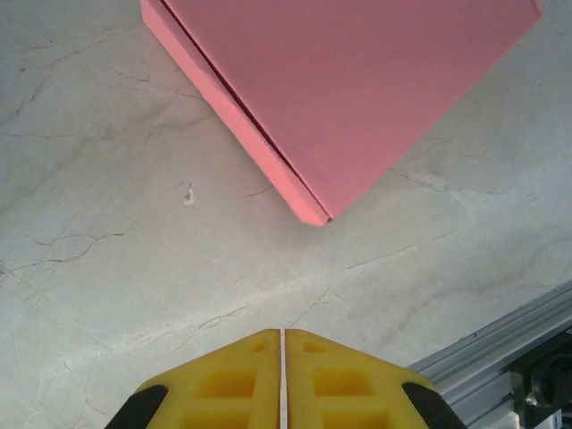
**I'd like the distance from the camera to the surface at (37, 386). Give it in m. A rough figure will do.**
Its depth is about 0.17 m.

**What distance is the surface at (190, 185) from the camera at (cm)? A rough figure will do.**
It's about 18 cm away.

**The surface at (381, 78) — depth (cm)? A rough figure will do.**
Looks like 18 cm.

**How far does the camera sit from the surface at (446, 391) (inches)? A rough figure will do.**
11 in.

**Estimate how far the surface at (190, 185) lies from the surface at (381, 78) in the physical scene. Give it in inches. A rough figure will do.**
It comes to 4 in.

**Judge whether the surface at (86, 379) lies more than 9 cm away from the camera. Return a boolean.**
True

